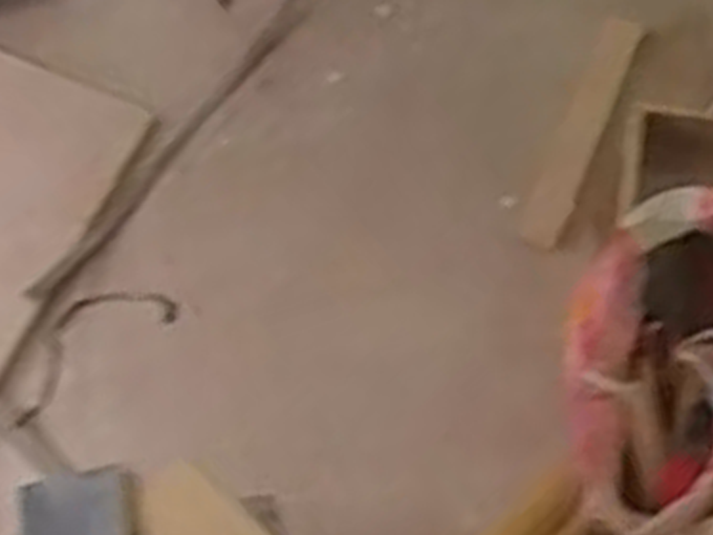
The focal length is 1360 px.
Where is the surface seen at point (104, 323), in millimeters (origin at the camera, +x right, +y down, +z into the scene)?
(-280, 61, 1558)

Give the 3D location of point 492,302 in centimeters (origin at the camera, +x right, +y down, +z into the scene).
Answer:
(15.1, 3.9, 151.2)

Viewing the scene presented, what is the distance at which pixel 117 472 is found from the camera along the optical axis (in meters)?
1.48

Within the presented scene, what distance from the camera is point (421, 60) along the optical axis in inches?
63.87

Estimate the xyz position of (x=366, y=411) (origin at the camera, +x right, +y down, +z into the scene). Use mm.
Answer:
(12, 155, 1498)

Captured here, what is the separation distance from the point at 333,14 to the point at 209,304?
0.38m

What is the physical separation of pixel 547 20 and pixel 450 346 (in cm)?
42.1

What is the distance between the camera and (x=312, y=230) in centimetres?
158.2

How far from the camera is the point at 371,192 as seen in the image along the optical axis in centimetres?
159.2

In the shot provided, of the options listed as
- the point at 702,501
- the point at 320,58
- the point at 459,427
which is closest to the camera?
the point at 702,501

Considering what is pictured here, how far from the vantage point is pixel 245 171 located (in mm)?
1610

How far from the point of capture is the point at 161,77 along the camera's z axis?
1632 millimetres

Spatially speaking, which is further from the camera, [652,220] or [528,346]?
[528,346]

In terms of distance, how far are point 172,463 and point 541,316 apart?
426 mm

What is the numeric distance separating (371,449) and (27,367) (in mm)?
389

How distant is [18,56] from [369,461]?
65.6cm

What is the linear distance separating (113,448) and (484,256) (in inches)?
17.91

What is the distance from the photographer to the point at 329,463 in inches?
58.45

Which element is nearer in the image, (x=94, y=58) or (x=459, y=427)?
(x=459, y=427)

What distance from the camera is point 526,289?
1.51 m

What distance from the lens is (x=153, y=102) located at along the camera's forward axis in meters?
1.63

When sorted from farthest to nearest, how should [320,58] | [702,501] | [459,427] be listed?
1. [320,58]
2. [459,427]
3. [702,501]

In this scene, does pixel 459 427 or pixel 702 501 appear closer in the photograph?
pixel 702 501
